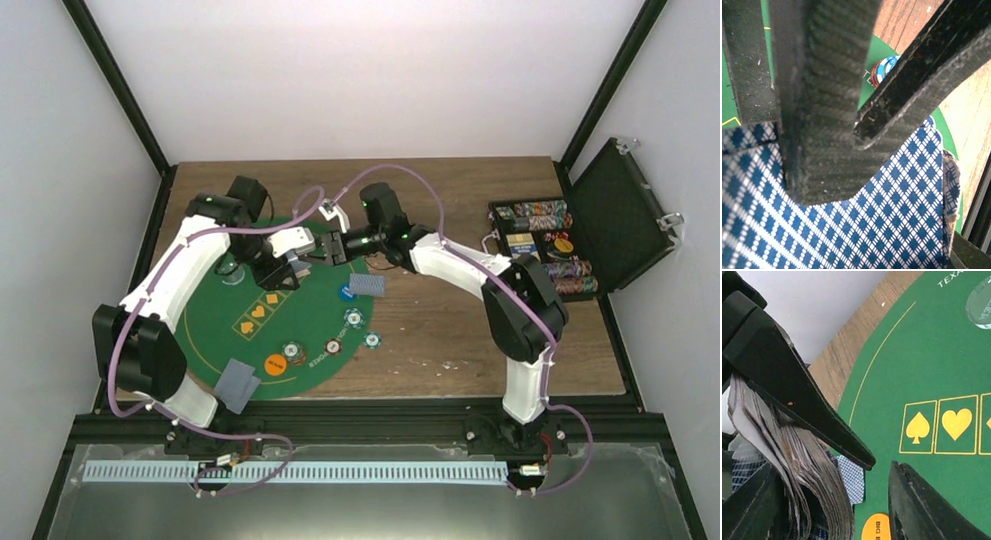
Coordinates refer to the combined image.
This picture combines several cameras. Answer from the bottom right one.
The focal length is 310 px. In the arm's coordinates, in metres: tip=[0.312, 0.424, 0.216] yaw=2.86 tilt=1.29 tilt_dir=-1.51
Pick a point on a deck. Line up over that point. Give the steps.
Deck: at (833, 504)
Spot straight below the gripper: (837, 481)
Offset right in the picture ~ 0.000 m
Offset up in the picture ~ -0.006 m
Picture right, in the arm's axes = (cos(yaw), sin(yaw)) = (cos(2.86), sin(2.86)) = (-0.961, 0.278)
Picture up, in the arm's axes = (-sin(yaw), cos(yaw)) = (-0.278, -0.961)
Move = offset right * picture right + offset up * picture up = 0.000 * (-0.961, 0.278) + (-0.006) * (-0.278, -0.961) = (0.002, 0.006) m
Goal = tip + move = (0.312, 0.424) + (0.002, 0.006) = (0.314, 0.430) m
Length of the move = sqrt(0.002**2 + 0.006**2) = 0.006 m
Lined up before moving (within 0.02 m)? 0.006 < 0.02, so yes
